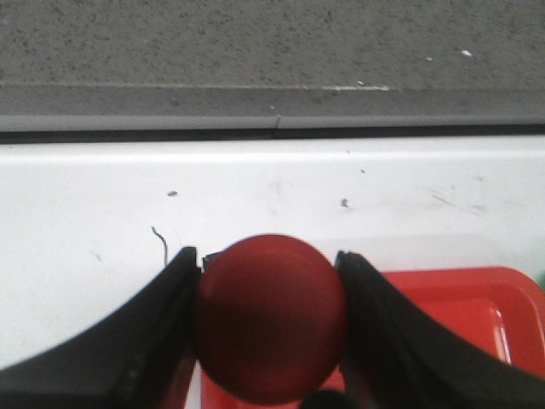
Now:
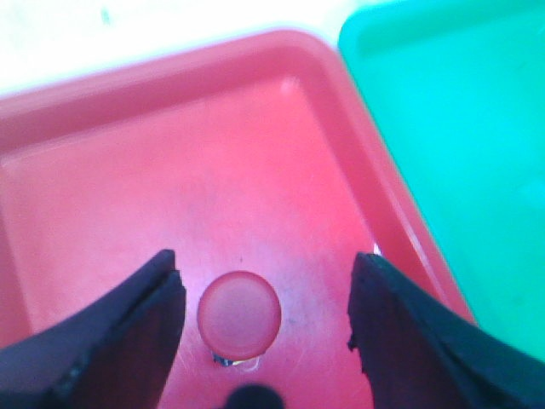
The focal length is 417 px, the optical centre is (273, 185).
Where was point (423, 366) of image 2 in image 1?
on the gripper
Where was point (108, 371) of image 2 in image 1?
on the gripper
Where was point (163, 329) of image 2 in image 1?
on the gripper
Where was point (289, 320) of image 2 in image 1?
out of view
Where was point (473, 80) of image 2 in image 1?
out of view
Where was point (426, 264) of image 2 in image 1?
out of view
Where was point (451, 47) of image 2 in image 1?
out of view
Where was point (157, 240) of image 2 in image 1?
out of view
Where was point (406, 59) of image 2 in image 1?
out of view
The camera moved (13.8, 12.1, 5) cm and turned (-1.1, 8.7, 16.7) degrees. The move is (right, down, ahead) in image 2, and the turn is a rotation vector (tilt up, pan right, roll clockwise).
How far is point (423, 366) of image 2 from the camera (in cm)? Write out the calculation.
In image 1: it moves with the camera, so can't triangulate
Depth by eye ≈ 7.7 cm
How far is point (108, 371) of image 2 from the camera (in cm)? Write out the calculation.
In image 1: it moves with the camera, so can't triangulate
Depth by eye ≈ 7.2 cm
